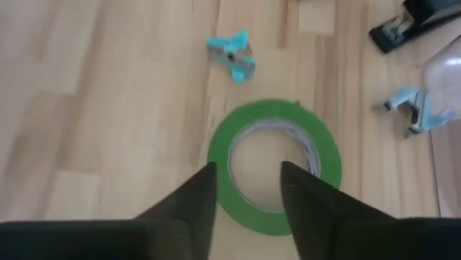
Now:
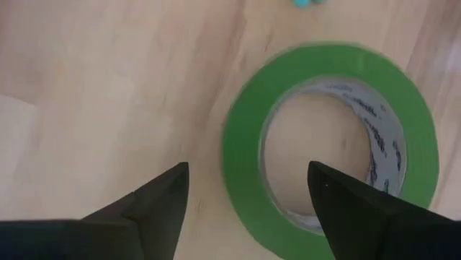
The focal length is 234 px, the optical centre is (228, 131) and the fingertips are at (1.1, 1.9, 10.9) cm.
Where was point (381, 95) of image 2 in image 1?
[297, 124]
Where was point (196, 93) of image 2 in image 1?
[188, 144]
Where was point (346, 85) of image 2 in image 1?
[276, 121]
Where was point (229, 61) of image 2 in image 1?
[204, 121]
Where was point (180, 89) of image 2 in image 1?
[178, 144]
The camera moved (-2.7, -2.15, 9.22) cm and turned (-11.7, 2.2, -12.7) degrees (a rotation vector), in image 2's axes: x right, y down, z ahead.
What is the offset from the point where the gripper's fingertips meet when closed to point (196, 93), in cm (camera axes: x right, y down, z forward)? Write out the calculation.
Match in image 1: (188, 144)
Lens distortion: small
Without the rotation = (188, 144) rotated by (11.7, -2.2, 12.7) degrees = (182, 86)
Parallax in x = 182 - 196 = -14 px
Pixels from centre = 182 - 228 = -46 px
Depth = (focal length * move right - pixels from centre * move ahead) / parallax = (234 * (-2.7) - (-46) * 9.22) / (-14) = (-631.8 - (-424.12)) / (-14) = -207.68 / (-14) = 14.8 cm
Right of the camera = (x - centre x) * depth / focal length = (196 - 228) * 14.8 / 234 = -2.0 cm
Down from the camera = (y - centre y) * depth / focal length = (93 - 131) * 14.8 / 234 = -2.4 cm
From the fingertips = (right, down, depth) - fingertips = (-2.0, -2.4, 14.8) - (1.1, 1.9, 10.9) = (-3.1, -4.3, 3.9) cm
Is that point where the fingertips would close? no
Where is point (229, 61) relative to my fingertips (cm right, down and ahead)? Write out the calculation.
Match in image 1: (204, 121)
Lens distortion: small
Without the rotation = (204, 121) rotated by (11.7, -2.2, 12.7) degrees = (202, 66)
Parallax in x = 202 - 229 = -27 px
Pixels from centre = 202 - 228 = -26 px
Depth = (focal length * move right - pixels from centre * move ahead) / parallax = (234 * (-2.7) - (-26) * 9.22) / (-27) = (-631.8 - (-239.72)) / (-27) = -392.08 / (-27) = 14.5 cm
Right of the camera = (x - centre x) * depth / focal length = (229 - 228) * 14.5 / 234 = 0.1 cm
Down from the camera = (y - centre y) * depth / focal length = (61 - 131) * 14.5 / 234 = -4.3 cm
From the fingertips = (right, down, depth) - fingertips = (0.1, -4.3, 14.5) - (1.1, 1.9, 10.9) = (-1.0, -6.2, 3.6) cm
Is that point where the fingertips would close? no
